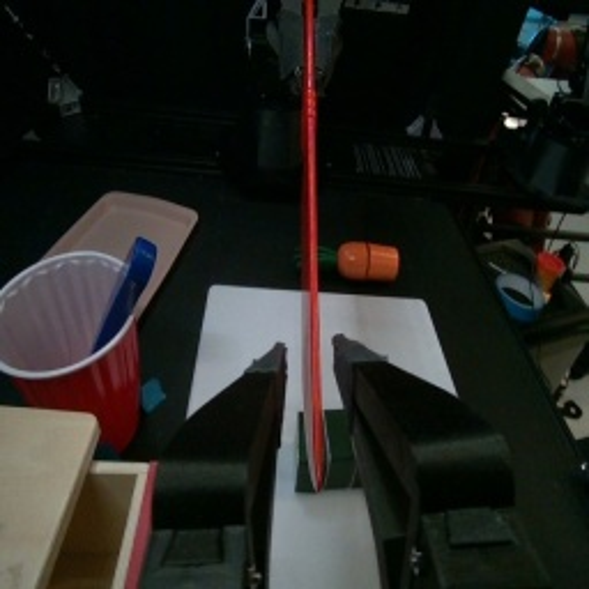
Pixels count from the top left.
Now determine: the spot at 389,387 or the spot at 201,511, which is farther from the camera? Of the pair the spot at 389,387 and the spot at 201,511, the one farther out is the spot at 389,387.
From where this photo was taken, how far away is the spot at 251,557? Judging by eye, the spot at 251,557 is 0.074 meters from the camera.
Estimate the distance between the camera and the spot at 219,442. Judging by eye, the spot at 219,442 is 0.079 meters from the camera.
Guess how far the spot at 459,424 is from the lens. Judging by eye, the spot at 459,424 is 0.080 meters from the camera.
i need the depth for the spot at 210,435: The spot at 210,435 sits 0.081 meters from the camera.
